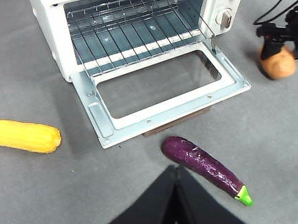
The potato at (277, 65) appears at a camera distance of 0.61 metres.
The point at (10, 167) has a depth from the camera of 0.53 metres.
The point at (124, 188) appears at a camera distance of 0.51 metres.
The range from the camera to the point at (66, 219) is 0.49 metres.
The estimated depth of the point at (161, 97) from the camera is 0.61 metres.
Looking through the camera, the point at (22, 110) is about 0.59 metres away.
